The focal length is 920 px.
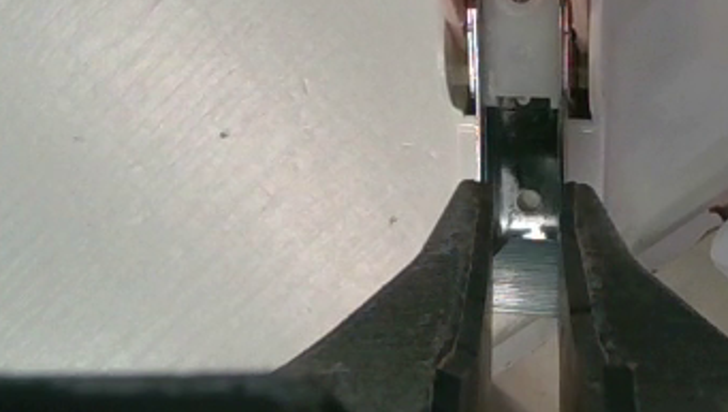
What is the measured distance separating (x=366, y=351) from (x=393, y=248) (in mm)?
102

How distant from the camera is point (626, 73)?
0.162 metres

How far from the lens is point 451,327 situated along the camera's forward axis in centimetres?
8.9

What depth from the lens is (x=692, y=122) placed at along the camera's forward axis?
0.161 m

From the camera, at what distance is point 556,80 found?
5.37 inches

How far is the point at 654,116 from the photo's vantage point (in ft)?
0.536

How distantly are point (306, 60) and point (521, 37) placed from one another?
5.7cm

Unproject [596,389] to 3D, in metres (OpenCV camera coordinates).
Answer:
(0.018, 0.014, 0.071)

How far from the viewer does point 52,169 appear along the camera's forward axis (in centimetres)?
20.3

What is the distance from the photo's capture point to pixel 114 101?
7.66 inches

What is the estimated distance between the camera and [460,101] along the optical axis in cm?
14.8

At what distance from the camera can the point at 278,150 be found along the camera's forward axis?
0.187m

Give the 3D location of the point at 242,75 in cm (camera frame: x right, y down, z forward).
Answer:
(-2.3, -2.6, 18.5)

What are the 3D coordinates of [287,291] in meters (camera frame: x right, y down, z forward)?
(-0.014, 0.017, 0.196)

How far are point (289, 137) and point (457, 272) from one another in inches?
3.48
